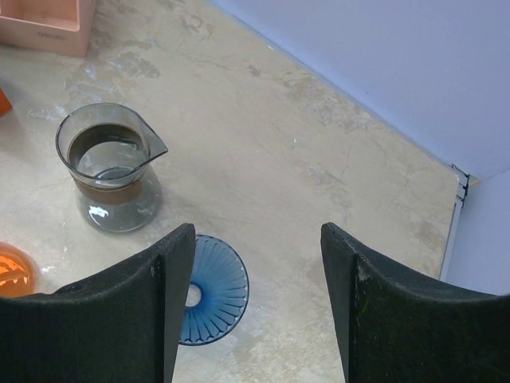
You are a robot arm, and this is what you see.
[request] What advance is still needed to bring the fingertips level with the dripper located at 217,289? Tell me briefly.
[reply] The approach-axis offset between the TCP and the dripper located at 217,289 is 4.8cm.
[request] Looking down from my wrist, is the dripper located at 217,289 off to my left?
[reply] yes
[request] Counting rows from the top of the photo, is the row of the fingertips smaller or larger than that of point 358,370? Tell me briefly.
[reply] The row number is smaller for the fingertips.
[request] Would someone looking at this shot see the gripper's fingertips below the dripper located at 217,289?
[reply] No.
